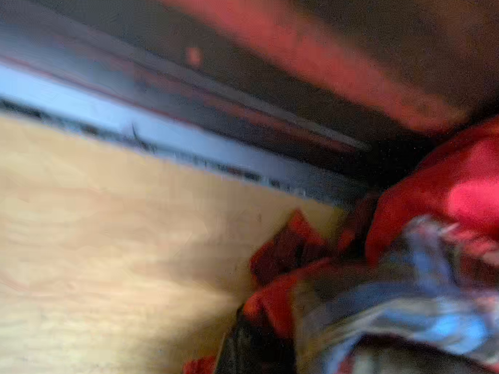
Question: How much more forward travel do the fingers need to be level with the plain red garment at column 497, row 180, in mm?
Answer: 59 mm

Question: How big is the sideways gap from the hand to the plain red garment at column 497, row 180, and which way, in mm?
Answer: 144 mm right

